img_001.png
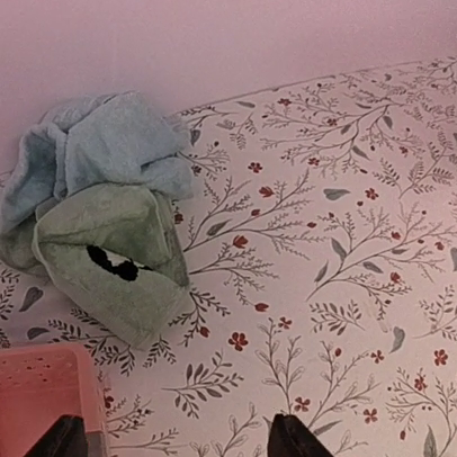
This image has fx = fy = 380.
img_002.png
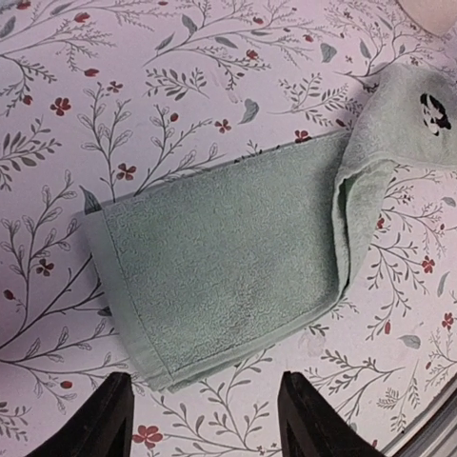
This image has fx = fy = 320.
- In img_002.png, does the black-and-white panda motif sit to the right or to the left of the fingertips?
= right
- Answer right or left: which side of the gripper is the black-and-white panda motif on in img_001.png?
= left
